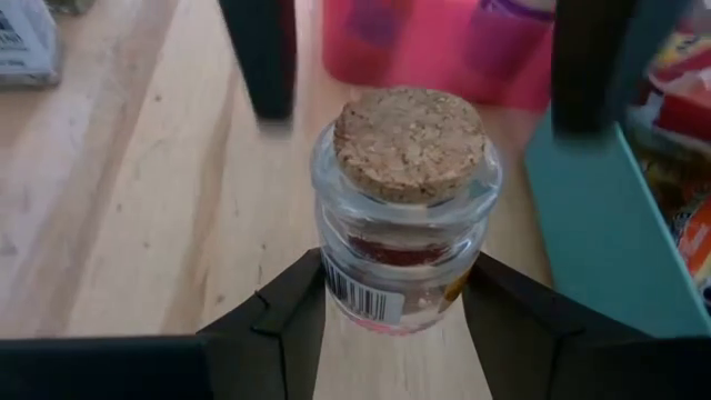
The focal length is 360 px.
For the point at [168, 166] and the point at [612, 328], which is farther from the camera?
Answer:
the point at [168, 166]
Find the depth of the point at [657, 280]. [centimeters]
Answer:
12.1 centimetres
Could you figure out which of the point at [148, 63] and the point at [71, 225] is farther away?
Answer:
the point at [148, 63]
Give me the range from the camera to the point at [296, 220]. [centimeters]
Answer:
17.9 centimetres
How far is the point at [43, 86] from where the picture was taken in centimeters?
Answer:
18.7 centimetres
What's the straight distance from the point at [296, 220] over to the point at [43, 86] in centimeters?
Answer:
15.2 centimetres
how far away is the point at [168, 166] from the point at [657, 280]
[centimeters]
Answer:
21.1 centimetres
